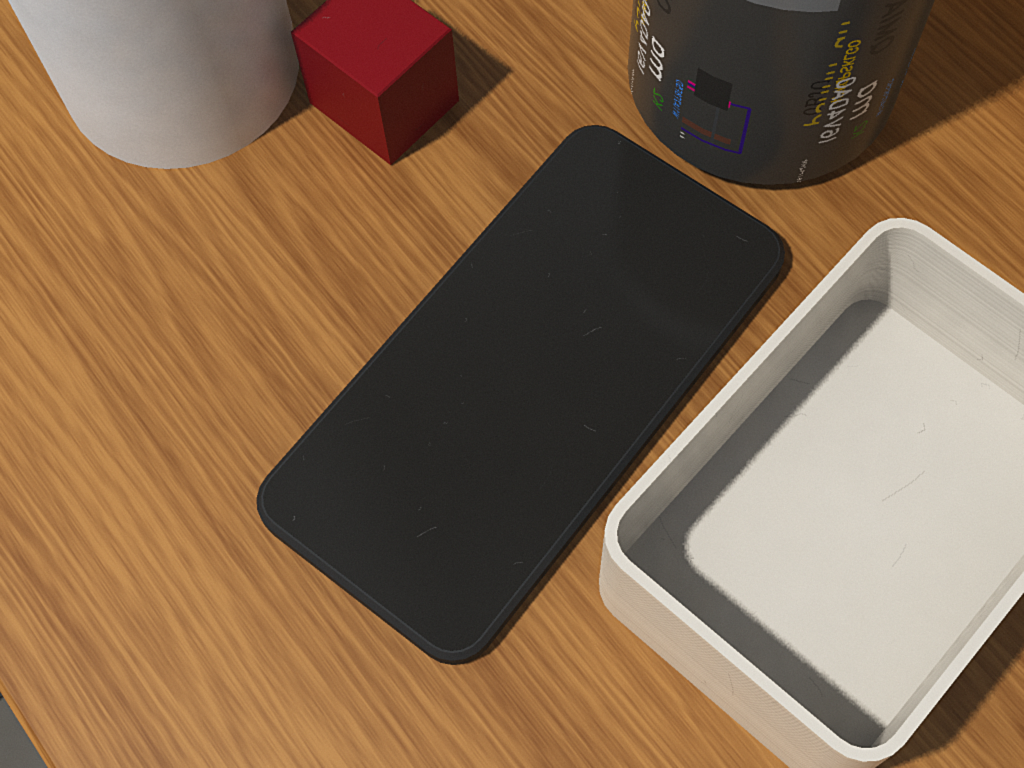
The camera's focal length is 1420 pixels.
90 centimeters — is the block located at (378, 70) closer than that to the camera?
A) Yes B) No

A

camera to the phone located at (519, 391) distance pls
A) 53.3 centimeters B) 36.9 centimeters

B

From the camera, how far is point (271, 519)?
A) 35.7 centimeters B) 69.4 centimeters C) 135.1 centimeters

A

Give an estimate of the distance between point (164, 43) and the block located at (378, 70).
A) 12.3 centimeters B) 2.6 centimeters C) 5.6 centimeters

C

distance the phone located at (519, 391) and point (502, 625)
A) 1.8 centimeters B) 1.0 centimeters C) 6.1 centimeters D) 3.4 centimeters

C

